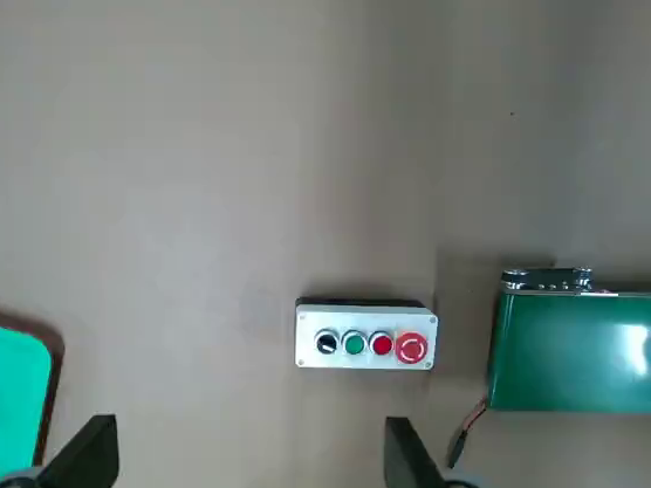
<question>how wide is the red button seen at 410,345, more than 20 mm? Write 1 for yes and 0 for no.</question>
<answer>1</answer>
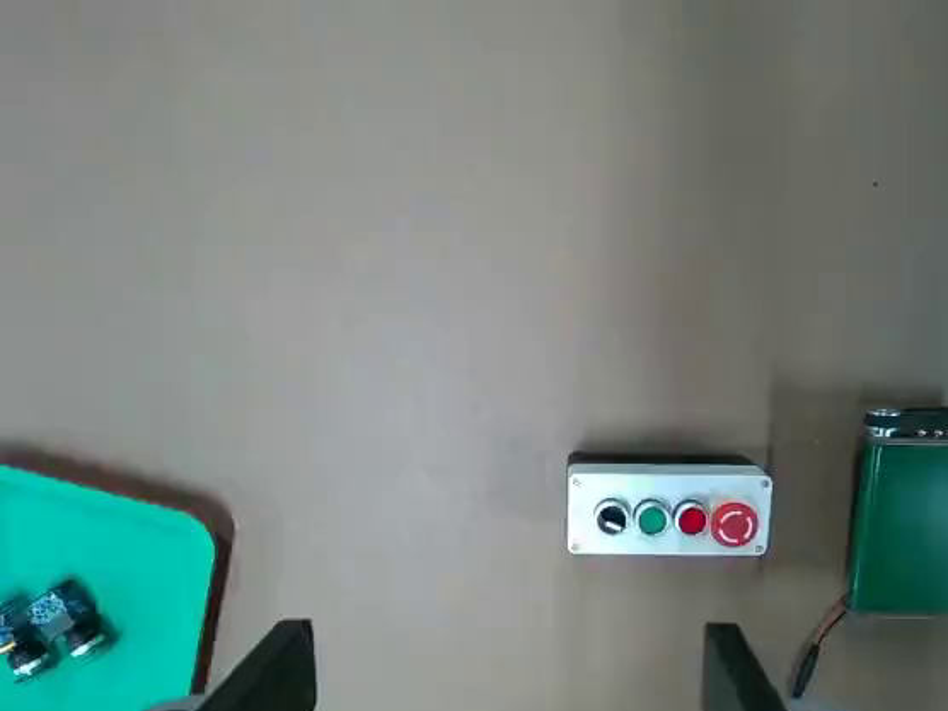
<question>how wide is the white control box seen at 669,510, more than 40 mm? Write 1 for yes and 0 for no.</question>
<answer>1</answer>
